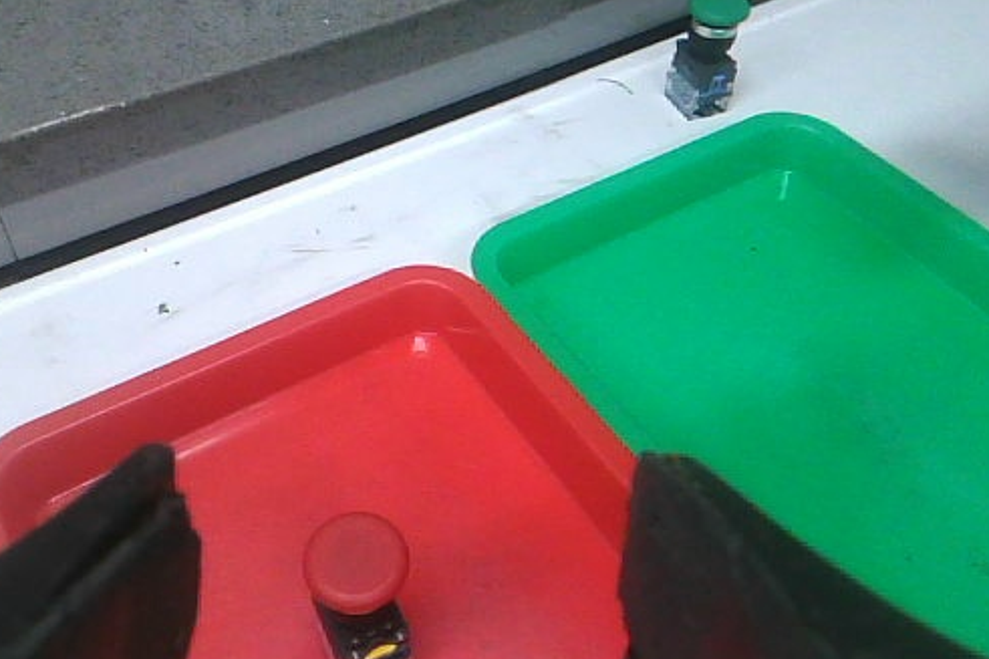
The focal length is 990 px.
If the arm must approach the green button located at 714,5 from the side without crossing over the red button located at 355,557 in the image, should it come from the left or right?
right
Turn this picture upside down. Is the green button located at 714,5 then on the left or right of the red button located at 355,557?
left
If a grasp were aimed at the exact centre of this view, on which side of the gripper would the green tray located at 758,297 be, left or right?
right
